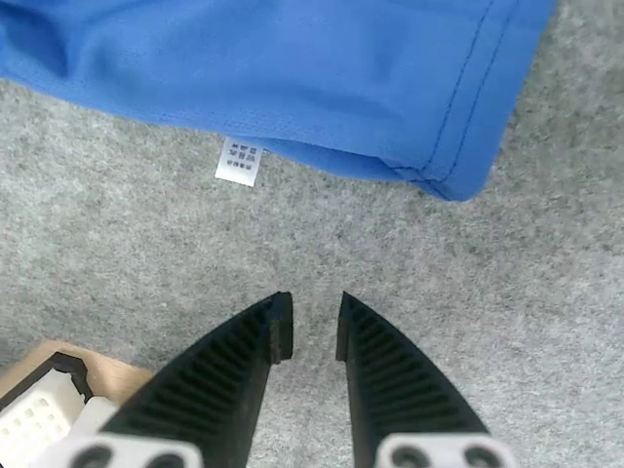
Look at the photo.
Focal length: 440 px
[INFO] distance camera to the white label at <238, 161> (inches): 5.9
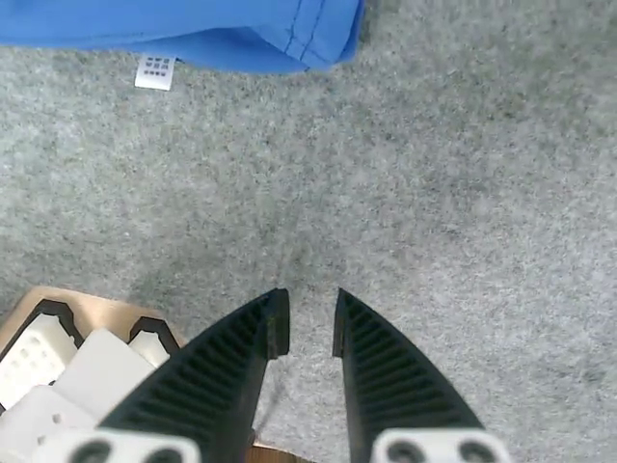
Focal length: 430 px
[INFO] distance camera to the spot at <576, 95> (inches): 7.7
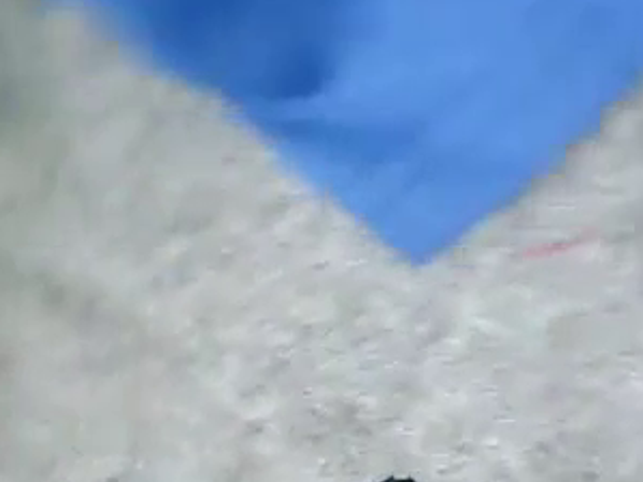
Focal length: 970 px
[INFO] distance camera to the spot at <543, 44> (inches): 6.4
